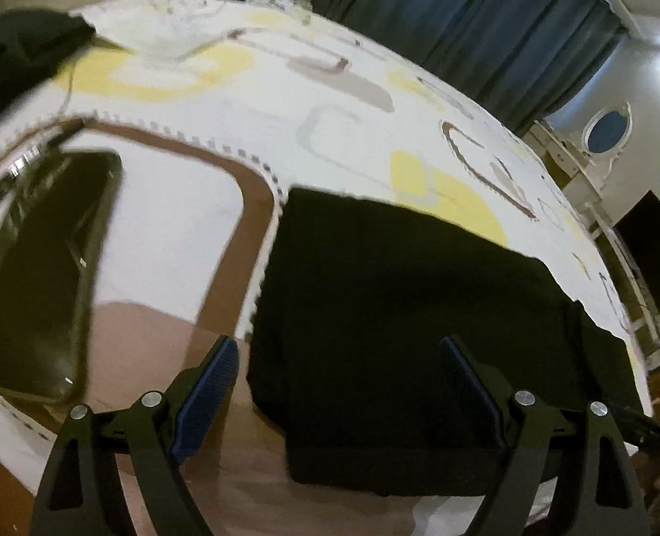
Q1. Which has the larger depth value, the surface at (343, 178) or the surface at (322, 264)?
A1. surface at (343, 178)

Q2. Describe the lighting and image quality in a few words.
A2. Dim lighting, grainy and slightly soft

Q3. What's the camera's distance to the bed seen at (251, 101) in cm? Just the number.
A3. 26.1

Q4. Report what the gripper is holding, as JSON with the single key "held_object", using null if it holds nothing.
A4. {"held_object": null}

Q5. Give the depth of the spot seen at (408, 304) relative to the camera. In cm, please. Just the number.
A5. 15.4

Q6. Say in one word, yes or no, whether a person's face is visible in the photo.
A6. No

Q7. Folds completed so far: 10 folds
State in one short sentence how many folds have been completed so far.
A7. 10 folds have been completed so far.

